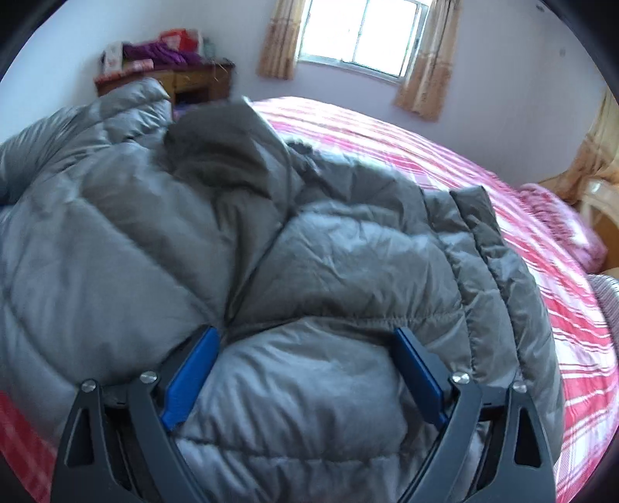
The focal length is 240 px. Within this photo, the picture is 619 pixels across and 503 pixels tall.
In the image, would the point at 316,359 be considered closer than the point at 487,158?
Yes

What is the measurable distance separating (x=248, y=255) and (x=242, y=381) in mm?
60

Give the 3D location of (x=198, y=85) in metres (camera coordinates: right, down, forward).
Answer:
(-0.783, -1.373, 1.300)

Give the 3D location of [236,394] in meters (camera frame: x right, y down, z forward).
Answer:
(-0.026, 0.051, 0.081)

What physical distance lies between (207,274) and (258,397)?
0.194 feet

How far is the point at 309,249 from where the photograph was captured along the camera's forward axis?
0.121 meters

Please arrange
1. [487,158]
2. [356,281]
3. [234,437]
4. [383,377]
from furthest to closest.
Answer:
[487,158], [356,281], [383,377], [234,437]

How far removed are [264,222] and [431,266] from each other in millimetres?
99

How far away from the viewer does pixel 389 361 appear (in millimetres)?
98

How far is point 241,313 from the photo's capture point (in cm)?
10.9

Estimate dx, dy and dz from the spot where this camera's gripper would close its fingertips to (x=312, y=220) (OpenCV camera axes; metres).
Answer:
(0.005, -0.062, 0.005)

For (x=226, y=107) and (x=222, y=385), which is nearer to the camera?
(x=222, y=385)

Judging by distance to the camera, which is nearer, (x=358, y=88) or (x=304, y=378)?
(x=304, y=378)

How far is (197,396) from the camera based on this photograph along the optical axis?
0.077m

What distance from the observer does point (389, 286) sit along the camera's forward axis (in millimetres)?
114

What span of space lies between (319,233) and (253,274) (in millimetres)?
42

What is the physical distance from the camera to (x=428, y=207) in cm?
17.0

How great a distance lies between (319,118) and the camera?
0.634 metres

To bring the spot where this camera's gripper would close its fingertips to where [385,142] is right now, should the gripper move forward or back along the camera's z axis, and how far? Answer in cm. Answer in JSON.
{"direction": "forward", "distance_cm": 44.9}

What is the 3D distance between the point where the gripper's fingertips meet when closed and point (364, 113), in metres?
2.096

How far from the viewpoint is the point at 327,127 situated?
0.549 m

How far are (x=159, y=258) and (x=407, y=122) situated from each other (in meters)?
2.152

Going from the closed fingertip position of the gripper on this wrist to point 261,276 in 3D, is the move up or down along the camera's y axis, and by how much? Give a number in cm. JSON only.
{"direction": "up", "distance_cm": 3.1}

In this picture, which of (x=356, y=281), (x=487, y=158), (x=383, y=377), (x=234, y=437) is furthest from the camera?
(x=487, y=158)

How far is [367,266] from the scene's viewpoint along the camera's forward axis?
0.388 ft

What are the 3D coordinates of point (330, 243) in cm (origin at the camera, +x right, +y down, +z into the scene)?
(1.5, -1.1, 12.5)

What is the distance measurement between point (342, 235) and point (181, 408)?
11.3 centimetres
